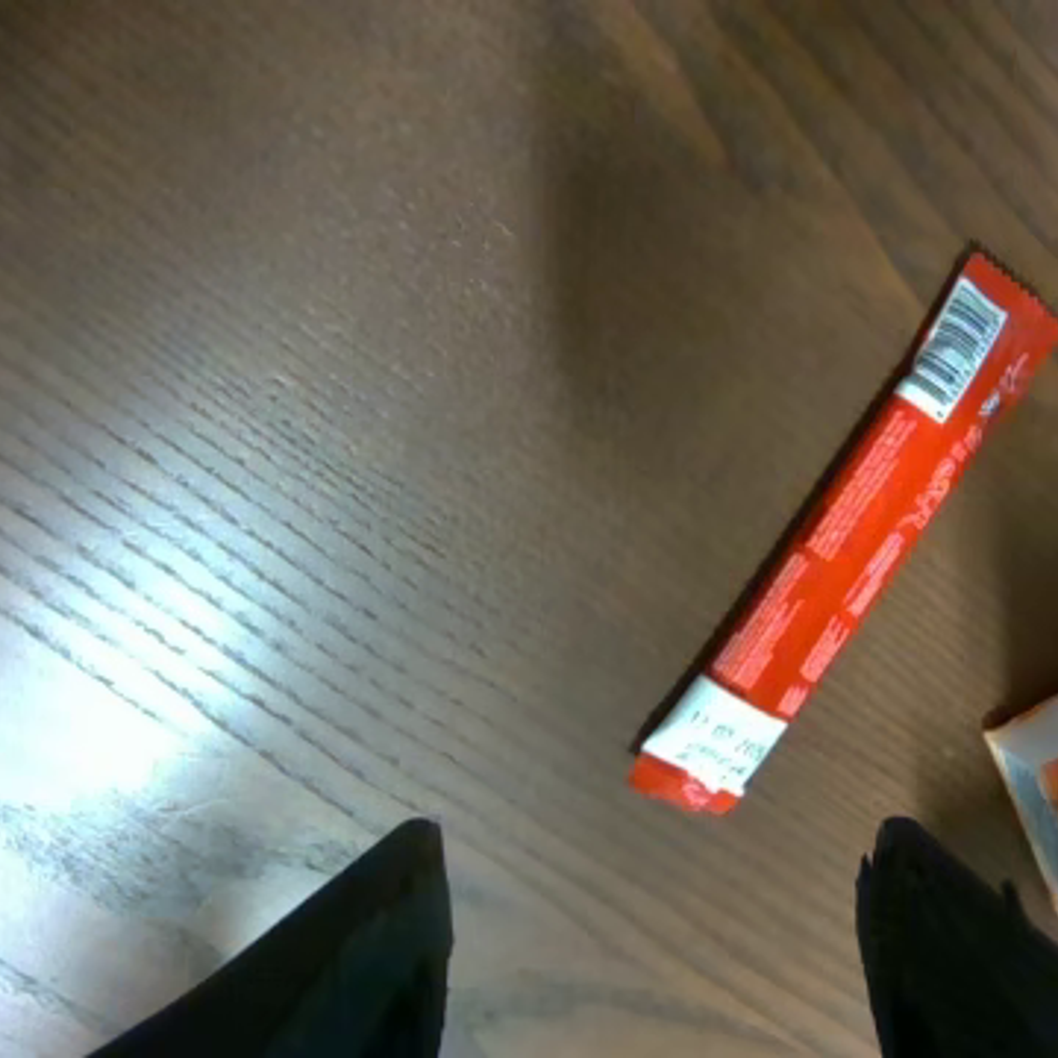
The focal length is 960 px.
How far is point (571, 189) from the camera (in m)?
0.213
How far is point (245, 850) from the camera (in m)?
0.233
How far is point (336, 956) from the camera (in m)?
0.073
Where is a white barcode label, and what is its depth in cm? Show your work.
Location: (971, 321)
Edges: (921, 410), (983, 297)
Apparent size = sqrt((983 - 921)^2 + (410 - 297)^2) = 129 px
True size: about 3.2 cm
Distance from the camera = focal length * true size / apparent size = 960 * 3.2 / 129 = 23.8 cm
